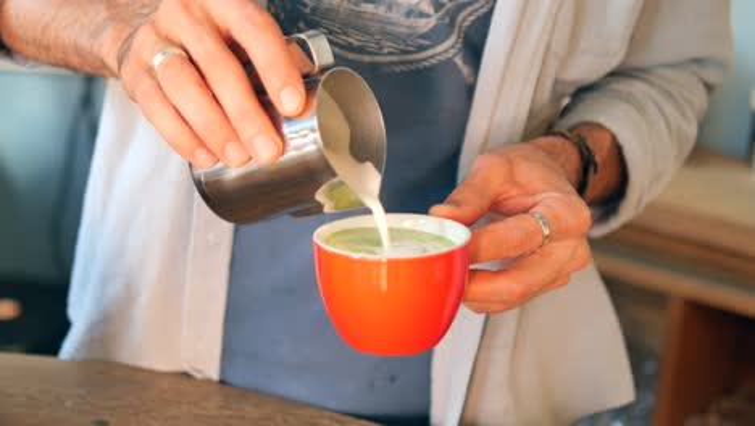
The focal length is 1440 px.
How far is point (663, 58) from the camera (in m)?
1.12
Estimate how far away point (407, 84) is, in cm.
103.8
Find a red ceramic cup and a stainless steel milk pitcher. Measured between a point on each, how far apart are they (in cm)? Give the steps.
Red ceramic cup: pixel (392, 288), depth ≈ 81.0 cm
Stainless steel milk pitcher: pixel (302, 149), depth ≈ 80.4 cm
Gap in the image plane ≈ 9.3 cm
Depth gap = 81.0 - 80.4 = 0.6 cm
Distance = √(gap in the image plane² + depth gap²) = √(9.3² + 0.6²) = 9.3 cm
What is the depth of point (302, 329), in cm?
106.0
